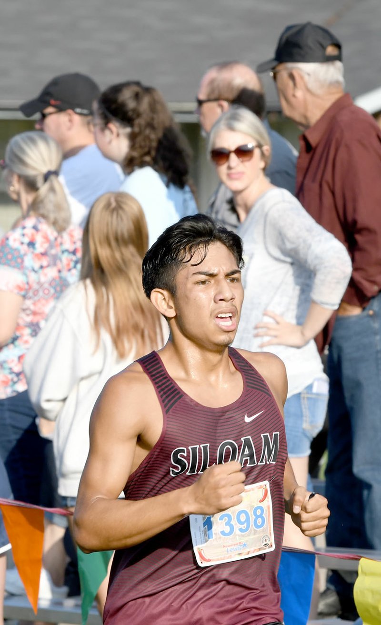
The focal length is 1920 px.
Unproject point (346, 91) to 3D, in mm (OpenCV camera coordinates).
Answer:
(1716, -2427, 21047)

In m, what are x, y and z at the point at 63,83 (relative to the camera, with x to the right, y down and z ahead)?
(-0.81, -1.46, 12.23)

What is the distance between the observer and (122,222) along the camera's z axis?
26.4 ft

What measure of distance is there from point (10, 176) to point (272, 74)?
1.50 m

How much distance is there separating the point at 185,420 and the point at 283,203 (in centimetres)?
356

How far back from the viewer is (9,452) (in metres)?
9.52

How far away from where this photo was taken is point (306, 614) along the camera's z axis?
6.58 m

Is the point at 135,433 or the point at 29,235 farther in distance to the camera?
the point at 29,235

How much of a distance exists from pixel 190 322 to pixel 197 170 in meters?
18.0

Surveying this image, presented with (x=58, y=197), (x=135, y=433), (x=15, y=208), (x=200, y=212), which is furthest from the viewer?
(x=15, y=208)

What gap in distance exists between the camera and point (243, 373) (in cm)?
532

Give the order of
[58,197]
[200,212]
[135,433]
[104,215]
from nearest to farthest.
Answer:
[135,433], [104,215], [58,197], [200,212]

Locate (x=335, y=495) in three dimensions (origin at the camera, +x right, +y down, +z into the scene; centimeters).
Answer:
(72, 91, 950)

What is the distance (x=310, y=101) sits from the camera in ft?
30.8

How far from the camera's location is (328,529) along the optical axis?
9844 millimetres

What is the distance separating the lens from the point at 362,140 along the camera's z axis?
28.7ft

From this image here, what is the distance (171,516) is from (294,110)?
17.4 ft

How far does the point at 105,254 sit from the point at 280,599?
9.62 feet

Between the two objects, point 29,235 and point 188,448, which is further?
point 29,235

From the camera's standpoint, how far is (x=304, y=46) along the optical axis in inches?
366

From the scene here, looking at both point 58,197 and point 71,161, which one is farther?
point 71,161

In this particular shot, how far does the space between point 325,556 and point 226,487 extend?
13.6 ft

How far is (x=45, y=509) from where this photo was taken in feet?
24.6
